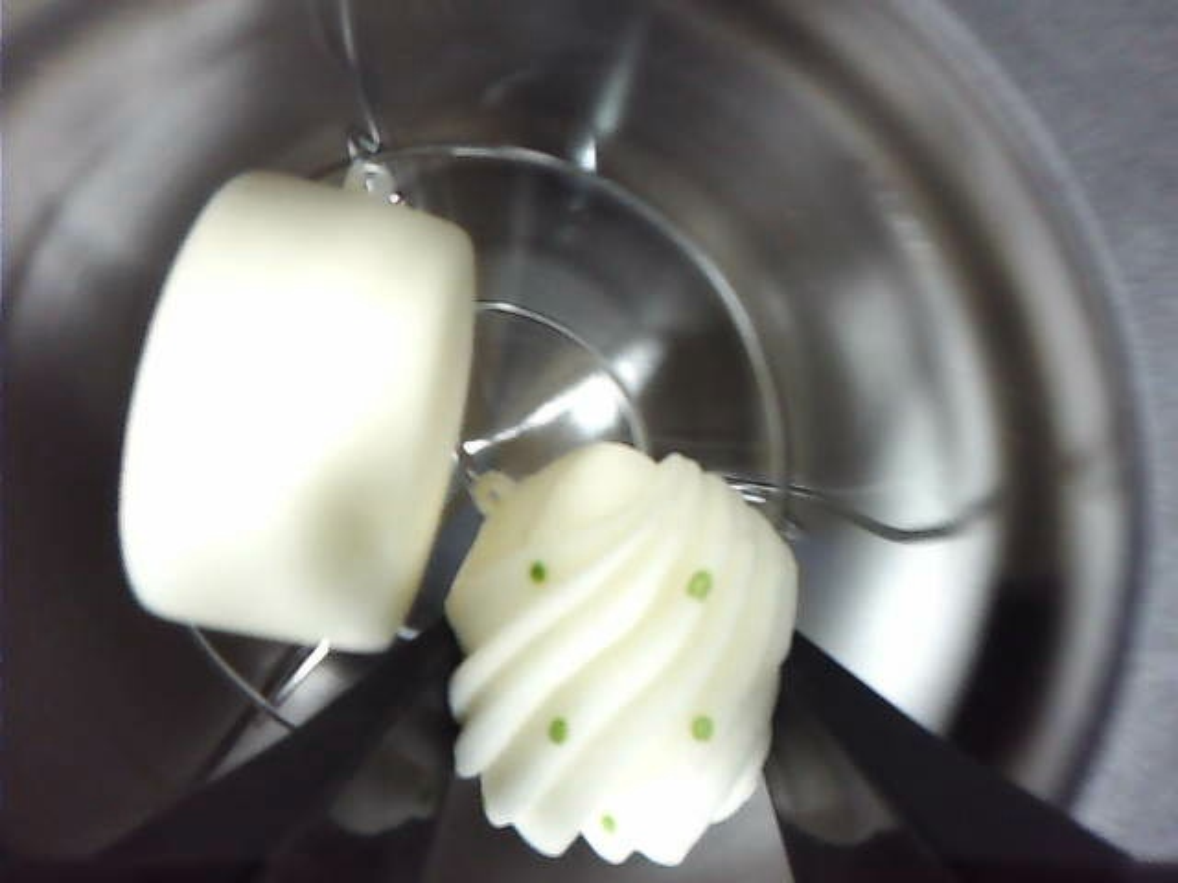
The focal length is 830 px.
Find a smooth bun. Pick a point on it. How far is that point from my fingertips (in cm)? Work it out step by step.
Where the fingertips would meet: pixel (610, 638), depth: about 12.3 cm
Smooth bun: pixel (297, 414), depth: about 9.5 cm
Ahead = object depth - fingertip depth = 9.5 - 12.3 = -2.8 cm
Right of the fingertips: about -3.6 cm
Down from the fingertips: about -3.2 cm
Total distance = sqrt(ahead^2 + right^2 + down^2) = sqrt((-2.8)^2 + (-3.6)^2 + (-3.2)^2) = 5.6 cm
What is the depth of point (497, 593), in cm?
10.4
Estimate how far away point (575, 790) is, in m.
0.100
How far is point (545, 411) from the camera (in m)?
0.191
